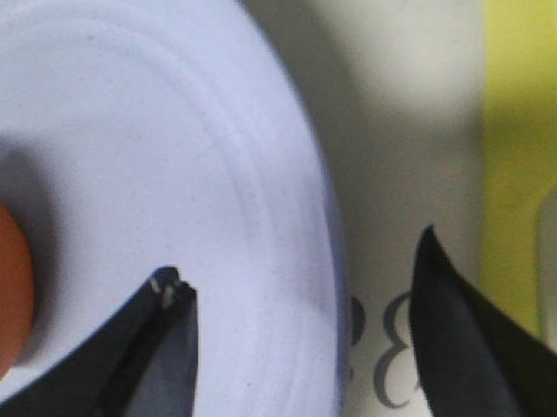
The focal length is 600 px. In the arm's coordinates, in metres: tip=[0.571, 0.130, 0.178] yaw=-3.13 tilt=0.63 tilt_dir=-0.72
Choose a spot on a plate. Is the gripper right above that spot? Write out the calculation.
Plate: pixel (88, 80)
Spot straight below the gripper: (385, 271)
Error right in the picture ≈ -0.097 m
Error up in the picture ≈ 0.058 m
Picture right, in the arm's axes = (cos(yaw), sin(yaw)) = (cos(-3.13), sin(-3.13)) = (-1.000, -0.012)
Picture up, in the arm's axes = (-sin(yaw), cos(yaw)) = (0.012, -1.000)
Move = error right × picture right + error up × picture up = -0.097 × (-1.000, -0.012) + 0.058 × (0.012, -1.000) = (0.098, -0.057) m
New position = tip + move = (0.571, 0.130) + (0.098, -0.057) = (0.669, 0.073) m
Distance to move = √(0.098² + (-0.057)²) = 0.113 m
Lined up (within 0.02 m)? 0.113 ≥ 0.02, so no
